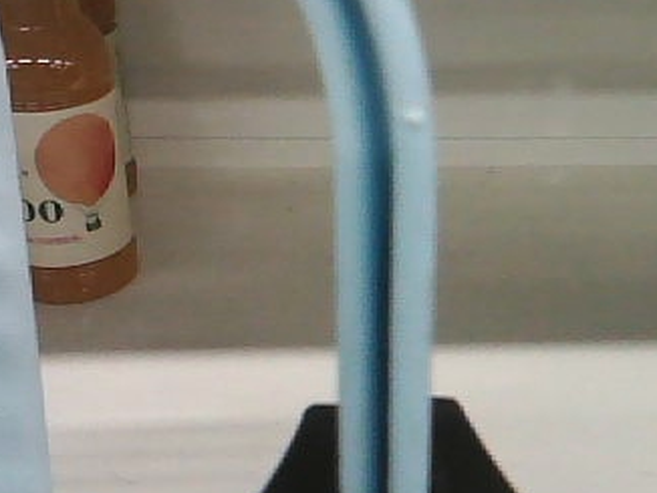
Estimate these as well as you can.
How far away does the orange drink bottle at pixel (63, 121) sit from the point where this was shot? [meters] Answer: 0.472
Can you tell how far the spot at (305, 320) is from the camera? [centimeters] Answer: 47.0
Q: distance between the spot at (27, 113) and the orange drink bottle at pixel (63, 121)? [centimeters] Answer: 1.6
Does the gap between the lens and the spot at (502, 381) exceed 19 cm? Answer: yes
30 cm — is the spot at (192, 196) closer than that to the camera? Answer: no
